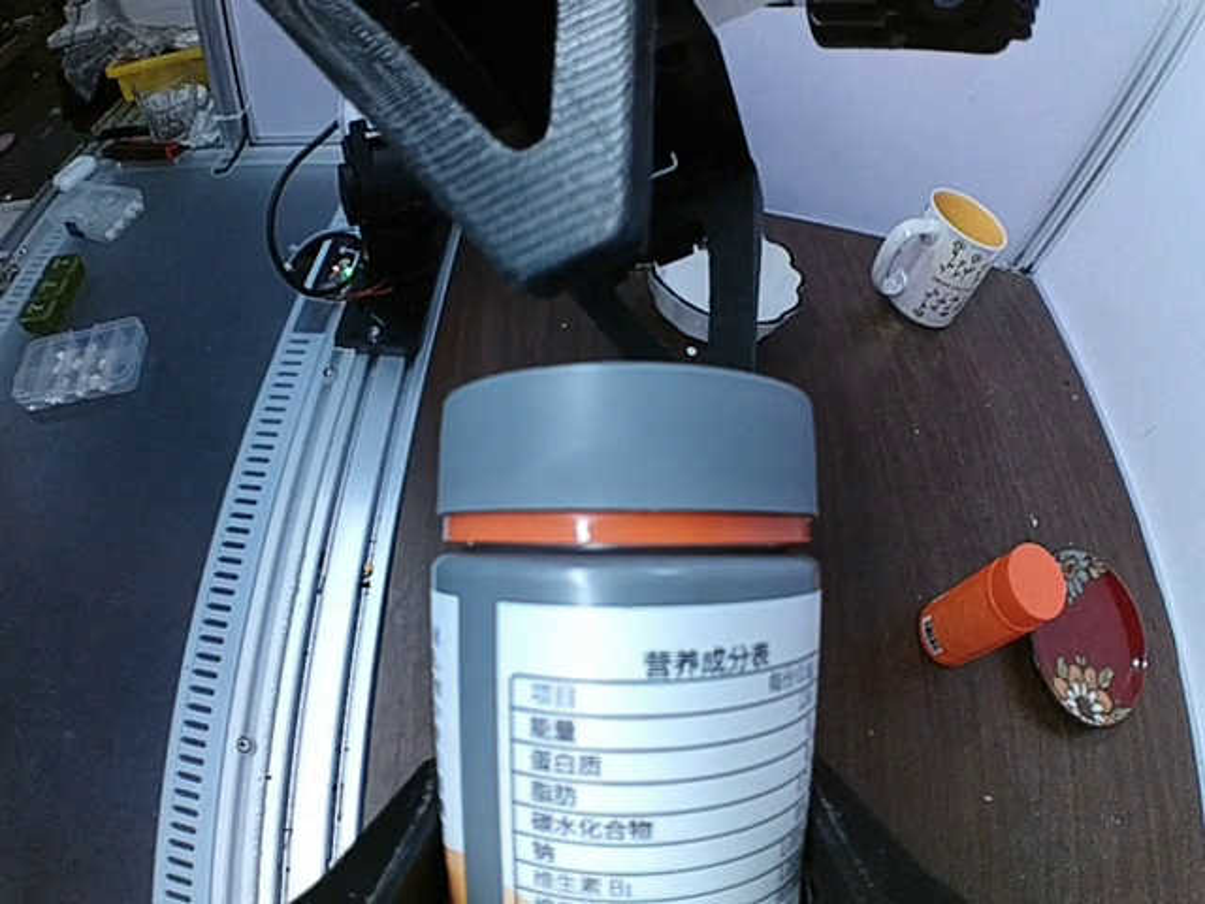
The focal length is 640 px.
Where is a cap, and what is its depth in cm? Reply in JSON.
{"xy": [578, 437], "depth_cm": 6.2}
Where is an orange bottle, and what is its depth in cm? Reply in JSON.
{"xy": [1006, 601], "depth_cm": 32.8}
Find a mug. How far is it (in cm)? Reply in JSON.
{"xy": [934, 258], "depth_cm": 52.5}
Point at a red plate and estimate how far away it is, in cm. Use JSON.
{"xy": [1089, 654], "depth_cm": 41.2}
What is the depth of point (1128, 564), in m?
0.478
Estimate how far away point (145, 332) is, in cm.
44.5
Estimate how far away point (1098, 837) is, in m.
0.335
